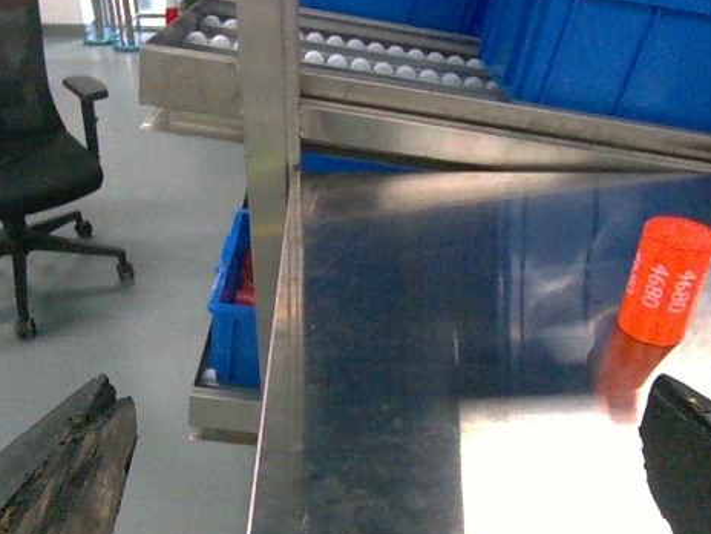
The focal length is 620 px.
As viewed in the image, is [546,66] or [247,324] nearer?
[546,66]

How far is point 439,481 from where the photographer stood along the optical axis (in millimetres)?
345

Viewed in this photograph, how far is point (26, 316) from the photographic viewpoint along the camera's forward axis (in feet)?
5.565

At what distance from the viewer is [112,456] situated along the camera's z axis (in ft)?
0.300

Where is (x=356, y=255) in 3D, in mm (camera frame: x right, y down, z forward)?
(0, -11, 567)

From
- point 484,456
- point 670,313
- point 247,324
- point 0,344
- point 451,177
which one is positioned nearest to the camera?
point 484,456

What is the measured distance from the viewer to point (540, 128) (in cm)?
78.0

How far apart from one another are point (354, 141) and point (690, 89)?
1.444 feet

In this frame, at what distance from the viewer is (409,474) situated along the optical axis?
347 mm

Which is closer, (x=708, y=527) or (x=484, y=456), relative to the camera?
(x=708, y=527)

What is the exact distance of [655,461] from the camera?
10.0 cm

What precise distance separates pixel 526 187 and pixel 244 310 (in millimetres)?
507

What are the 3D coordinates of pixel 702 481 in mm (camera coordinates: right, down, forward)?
(48, 29, 87)

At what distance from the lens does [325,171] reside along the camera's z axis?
0.793 meters

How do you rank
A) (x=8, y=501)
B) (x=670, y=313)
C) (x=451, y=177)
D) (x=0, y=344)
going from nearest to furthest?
(x=8, y=501), (x=670, y=313), (x=451, y=177), (x=0, y=344)

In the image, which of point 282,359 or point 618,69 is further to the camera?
point 618,69

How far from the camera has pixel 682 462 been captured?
0.297 feet

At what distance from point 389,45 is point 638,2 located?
19.11 inches

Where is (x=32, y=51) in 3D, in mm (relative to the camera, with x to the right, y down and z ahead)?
(-970, -649, 1806)

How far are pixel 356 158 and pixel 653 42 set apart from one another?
39.3 cm

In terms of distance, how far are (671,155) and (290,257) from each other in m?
0.533

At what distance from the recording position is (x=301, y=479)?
34.1 centimetres

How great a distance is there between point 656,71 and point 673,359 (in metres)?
0.491
